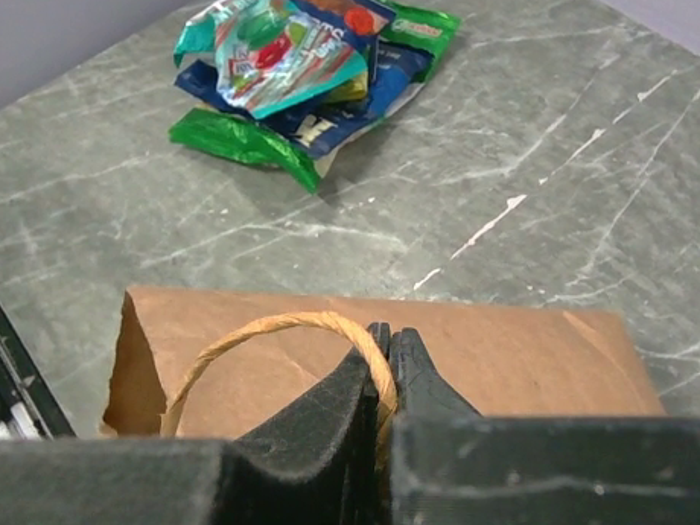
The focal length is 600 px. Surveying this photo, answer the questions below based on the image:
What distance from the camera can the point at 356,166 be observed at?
601 mm

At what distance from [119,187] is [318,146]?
22.4 centimetres

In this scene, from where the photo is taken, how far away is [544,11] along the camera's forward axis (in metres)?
0.676

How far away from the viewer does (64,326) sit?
56.2cm

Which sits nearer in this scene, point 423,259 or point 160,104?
point 423,259

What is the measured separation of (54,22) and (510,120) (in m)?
0.539

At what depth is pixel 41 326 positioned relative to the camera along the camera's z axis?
56.6 centimetres

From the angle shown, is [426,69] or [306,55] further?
[426,69]

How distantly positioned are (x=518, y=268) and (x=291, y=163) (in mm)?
228

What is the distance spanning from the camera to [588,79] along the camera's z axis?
61.3 centimetres

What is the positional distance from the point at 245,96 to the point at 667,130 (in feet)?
1.335

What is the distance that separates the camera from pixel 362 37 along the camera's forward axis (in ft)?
1.948

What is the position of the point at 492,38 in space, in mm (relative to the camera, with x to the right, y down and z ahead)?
(162, -254, 666)

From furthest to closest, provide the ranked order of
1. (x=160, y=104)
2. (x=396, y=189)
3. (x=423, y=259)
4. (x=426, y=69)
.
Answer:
(x=160, y=104) > (x=426, y=69) > (x=396, y=189) > (x=423, y=259)

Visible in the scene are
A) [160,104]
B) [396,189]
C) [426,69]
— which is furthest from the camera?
[160,104]

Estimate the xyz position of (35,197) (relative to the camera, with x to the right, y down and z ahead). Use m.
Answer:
(-0.320, -0.067, 0.649)

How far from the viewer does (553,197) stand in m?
0.546

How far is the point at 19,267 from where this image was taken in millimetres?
605

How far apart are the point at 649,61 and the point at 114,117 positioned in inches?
23.16

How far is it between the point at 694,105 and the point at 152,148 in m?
0.566

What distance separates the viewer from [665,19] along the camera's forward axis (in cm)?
62.3

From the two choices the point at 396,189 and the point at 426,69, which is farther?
the point at 426,69

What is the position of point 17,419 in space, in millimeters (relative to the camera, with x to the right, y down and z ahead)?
(-273, 130, 522)
